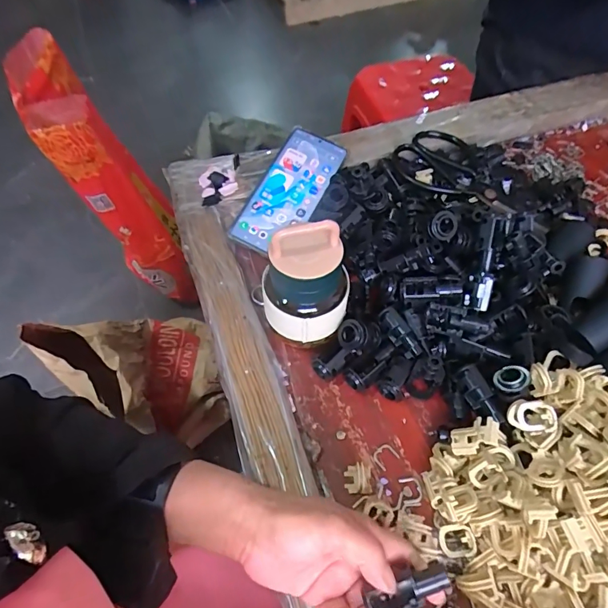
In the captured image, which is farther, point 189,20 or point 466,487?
point 189,20

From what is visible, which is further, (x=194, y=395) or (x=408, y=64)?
(x=408, y=64)

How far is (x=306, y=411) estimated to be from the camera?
1.231 feet

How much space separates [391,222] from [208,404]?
0.641 m

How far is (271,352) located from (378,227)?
0.527 feet

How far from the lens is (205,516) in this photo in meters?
0.262

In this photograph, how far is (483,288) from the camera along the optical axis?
0.374 meters

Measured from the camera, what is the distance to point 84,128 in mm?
694

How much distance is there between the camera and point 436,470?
1.117 ft

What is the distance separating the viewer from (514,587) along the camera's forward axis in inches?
11.21

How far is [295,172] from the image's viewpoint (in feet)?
1.601

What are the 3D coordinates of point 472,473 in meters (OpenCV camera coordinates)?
(0.128, 0.128, 0.317)

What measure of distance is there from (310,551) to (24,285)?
57.24 inches

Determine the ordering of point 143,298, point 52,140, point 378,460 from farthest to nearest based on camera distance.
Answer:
point 143,298 → point 52,140 → point 378,460

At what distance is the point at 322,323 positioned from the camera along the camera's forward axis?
1.193ft

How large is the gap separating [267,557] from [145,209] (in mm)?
806

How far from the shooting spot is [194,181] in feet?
1.688

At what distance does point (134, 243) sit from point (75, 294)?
0.538 m

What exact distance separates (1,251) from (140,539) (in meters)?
1.488

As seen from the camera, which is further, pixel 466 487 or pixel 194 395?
pixel 194 395

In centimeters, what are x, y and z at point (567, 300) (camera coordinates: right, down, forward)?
(23.5, -0.3, 37.3)

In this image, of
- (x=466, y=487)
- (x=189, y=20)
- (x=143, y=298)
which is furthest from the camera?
(x=189, y=20)

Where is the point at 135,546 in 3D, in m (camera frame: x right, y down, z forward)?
(-0.103, 0.148, 0.256)
